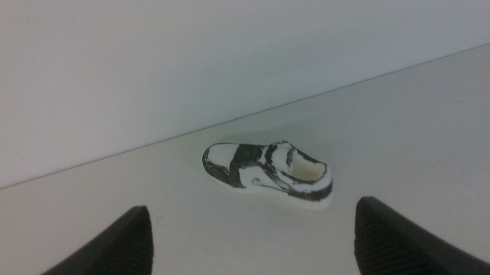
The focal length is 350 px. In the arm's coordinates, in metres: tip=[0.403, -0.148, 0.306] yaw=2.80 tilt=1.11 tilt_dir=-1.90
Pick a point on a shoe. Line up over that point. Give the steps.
Shoe: at (269, 173)
Spot straight below the gripper: below the image
Offset right in the image ≈ 0.017 m
Offset up in the image ≈ 0.177 m
Image right, in the arm's axes = (cos(yaw), sin(yaw)) = (cos(2.80), sin(2.80)) = (-0.942, 0.335)
Image up, in the arm's axes = (-sin(yaw), cos(yaw)) = (-0.335, -0.942)
Move = offset right × image right + offset up × image up = 0.017 × (-0.942, 0.335) + 0.177 × (-0.335, -0.942) = (-0.075, -0.161) m
Target = tip + move = (0.403, -0.148) + (-0.075, -0.161) = (0.328, -0.309) m
Distance to move = √((-0.075)² + (-0.161)²) = 0.178 m
Lined up before the move (within 0.02 m)? 0.178 ≥ 0.02, so no
